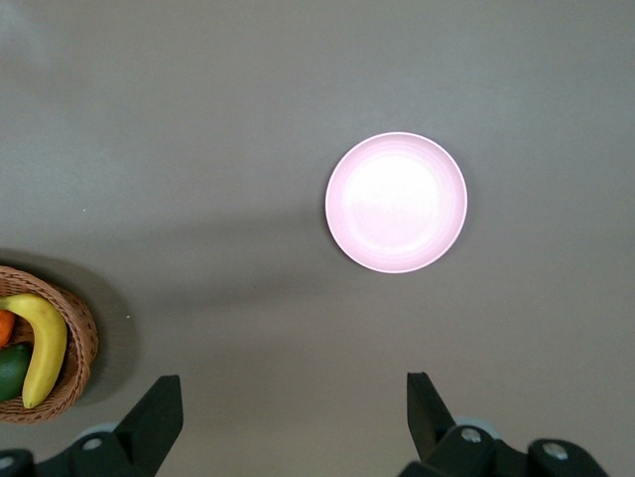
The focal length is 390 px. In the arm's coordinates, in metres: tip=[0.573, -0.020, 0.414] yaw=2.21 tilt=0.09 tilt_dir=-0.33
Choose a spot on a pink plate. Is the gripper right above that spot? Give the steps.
Pink plate: at (395, 193)
Spot straight below the gripper: (329, 234)
Error right in the image ≈ 0.096 m
Error up in the image ≈ 0.059 m
Image right, in the arm's axes = (cos(yaw), sin(yaw)) = (cos(2.21), sin(2.21)) = (-0.597, 0.803)
Image up, in the arm's axes = (-sin(yaw), cos(yaw)) = (-0.803, -0.597)
Move = error right × image right + error up × image up = 0.096 × (-0.597, 0.803) + 0.059 × (-0.803, -0.597) = (-0.105, 0.042) m
Goal = tip + move = (0.573, -0.020) + (-0.105, 0.042) = (0.468, 0.022) m
Length of the move = √((-0.105)² + 0.042²) = 0.113 m
Lined up (within 0.02 m)? 0.113 ≥ 0.02, so no
